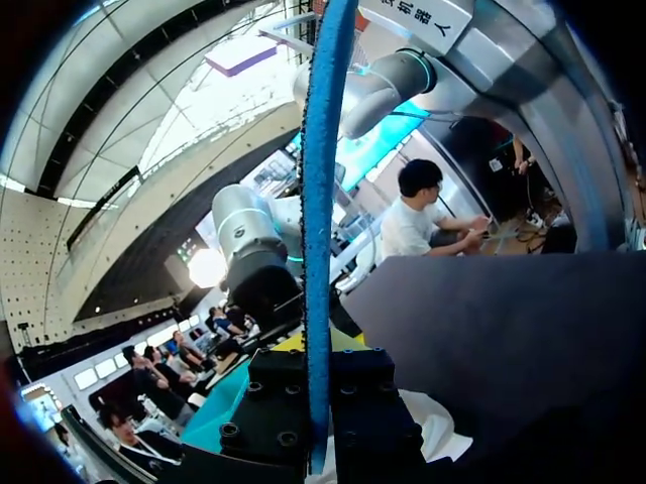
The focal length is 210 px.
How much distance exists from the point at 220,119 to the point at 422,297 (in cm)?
576.9

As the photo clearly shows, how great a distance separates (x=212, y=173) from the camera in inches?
200.82

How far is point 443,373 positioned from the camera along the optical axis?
0.801 ft

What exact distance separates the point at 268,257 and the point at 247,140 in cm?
614.3

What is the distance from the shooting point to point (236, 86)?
11.976ft

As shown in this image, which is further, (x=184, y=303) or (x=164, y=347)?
(x=184, y=303)

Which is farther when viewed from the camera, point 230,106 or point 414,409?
point 230,106

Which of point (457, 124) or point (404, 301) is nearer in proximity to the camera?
point (404, 301)

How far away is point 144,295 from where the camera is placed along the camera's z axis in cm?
536.3

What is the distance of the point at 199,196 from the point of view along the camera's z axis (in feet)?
17.30

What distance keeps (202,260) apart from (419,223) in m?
4.74

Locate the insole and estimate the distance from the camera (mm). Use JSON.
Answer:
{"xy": [321, 202], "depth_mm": 52}

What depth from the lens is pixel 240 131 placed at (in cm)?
488.0

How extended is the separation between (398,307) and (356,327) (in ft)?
1.28

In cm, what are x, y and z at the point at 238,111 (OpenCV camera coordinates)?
(-211.3, -345.5, 436.2)

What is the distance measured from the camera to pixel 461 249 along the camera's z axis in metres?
0.97

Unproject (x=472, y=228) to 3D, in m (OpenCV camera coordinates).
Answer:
(0.899, -0.109, 1.037)

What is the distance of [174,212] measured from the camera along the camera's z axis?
489.9 cm
